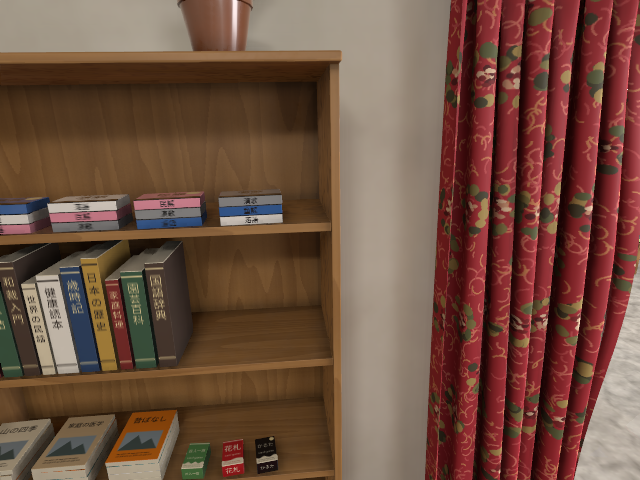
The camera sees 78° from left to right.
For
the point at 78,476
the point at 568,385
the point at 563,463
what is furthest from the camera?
the point at 563,463

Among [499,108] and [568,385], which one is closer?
[499,108]

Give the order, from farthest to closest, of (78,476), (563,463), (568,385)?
(563,463), (568,385), (78,476)

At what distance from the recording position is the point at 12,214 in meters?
0.657

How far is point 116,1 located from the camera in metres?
0.799

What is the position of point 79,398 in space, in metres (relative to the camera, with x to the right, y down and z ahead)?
(-0.624, 0.411, 1.022)

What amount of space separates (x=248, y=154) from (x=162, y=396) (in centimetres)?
67.6

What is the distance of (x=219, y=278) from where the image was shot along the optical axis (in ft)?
3.170

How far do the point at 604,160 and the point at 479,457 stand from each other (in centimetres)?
77.6

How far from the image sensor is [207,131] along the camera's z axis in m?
0.871

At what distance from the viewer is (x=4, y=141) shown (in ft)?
2.757

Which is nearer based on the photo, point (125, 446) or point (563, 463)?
point (125, 446)

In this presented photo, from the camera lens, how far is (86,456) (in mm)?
823

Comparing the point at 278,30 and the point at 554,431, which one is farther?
the point at 554,431

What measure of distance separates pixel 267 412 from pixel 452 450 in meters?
0.483

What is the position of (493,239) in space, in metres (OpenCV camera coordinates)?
(0.368, -0.001, 0.835)

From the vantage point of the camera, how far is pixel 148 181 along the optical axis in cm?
88.9

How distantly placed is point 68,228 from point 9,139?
34.9cm

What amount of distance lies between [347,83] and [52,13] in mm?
617

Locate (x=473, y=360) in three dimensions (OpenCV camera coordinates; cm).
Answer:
(34.8, 27.3, 89.3)

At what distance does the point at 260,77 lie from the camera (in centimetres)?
77.3

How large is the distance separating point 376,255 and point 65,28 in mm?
837

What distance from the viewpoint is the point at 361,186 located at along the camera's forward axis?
94.8cm
